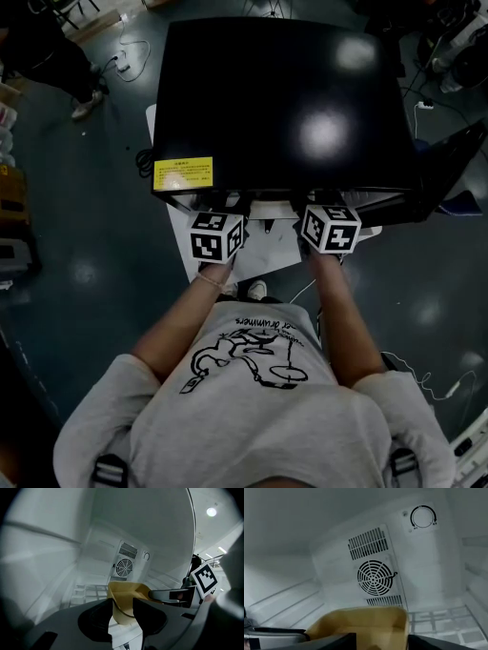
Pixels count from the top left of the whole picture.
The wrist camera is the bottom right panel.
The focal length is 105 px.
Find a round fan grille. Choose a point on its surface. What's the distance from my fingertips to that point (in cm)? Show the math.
Where the fingertips would meet: at (372, 634), depth ~ 10.7 cm
Round fan grille: at (376, 578), depth ~ 21.7 cm
Ahead = object depth - fingertip depth = 21.7 - 10.7 = 11.0 cm
Right of the fingertips ~ 0.1 cm
Down from the fingertips ~ -6.7 cm
Total distance = sqrt(ahead**2 + right**2 + down**2) = sqrt(11.0**2 + 0.1**2 + (-6.7)**2) = 12.9 cm
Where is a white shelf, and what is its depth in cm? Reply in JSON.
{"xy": [447, 621], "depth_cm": 15.7}
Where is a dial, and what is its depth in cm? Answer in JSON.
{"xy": [422, 517], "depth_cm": 16.2}
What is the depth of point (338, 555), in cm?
24.3
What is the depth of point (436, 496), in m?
0.14
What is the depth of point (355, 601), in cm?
27.5
